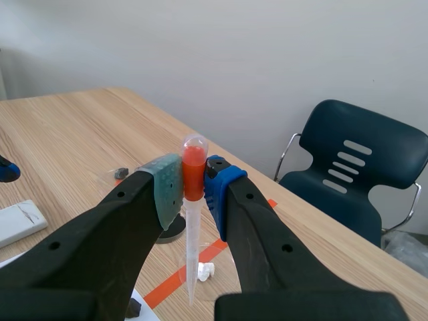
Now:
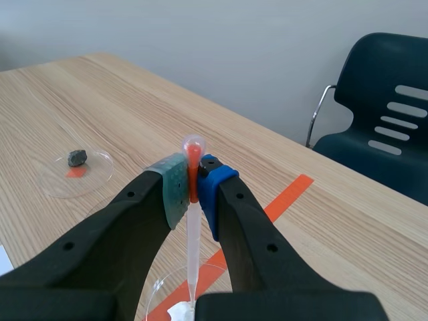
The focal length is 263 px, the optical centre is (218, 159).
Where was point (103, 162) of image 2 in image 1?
hidden
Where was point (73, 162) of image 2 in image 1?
[120, 176]
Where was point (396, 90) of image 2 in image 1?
[344, 143]
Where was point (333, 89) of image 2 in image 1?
[298, 137]
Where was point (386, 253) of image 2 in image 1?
[315, 249]
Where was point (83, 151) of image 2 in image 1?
[127, 169]
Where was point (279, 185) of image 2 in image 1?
hidden
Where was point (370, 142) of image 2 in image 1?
[324, 181]
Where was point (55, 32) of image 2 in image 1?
[77, 61]
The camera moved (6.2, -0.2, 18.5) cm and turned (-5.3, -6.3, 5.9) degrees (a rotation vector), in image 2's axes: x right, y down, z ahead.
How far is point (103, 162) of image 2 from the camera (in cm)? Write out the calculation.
Match in image 1: hidden, so can't triangulate
Estimated depth ≈ 36.9 cm
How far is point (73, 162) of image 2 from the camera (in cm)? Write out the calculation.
Match in image 1: (120, 176)
Lens distortion: small
Corrected for the turn = (120, 176) rotated by (5.3, 6.3, -5.9) degrees = (153, 160)
Shift in x = 153 − 73 = 80 px
Pixels from centre = 153 − 218 = -65 px
Depth = (focal length × move right − pixels from centre × move ahead) / shift = (263 × 6.2 − (-65) × 18.5) / 80 = (1630.6 − (-1202.5)) / 80 = 2833.1 / 80 = 35.4 cm
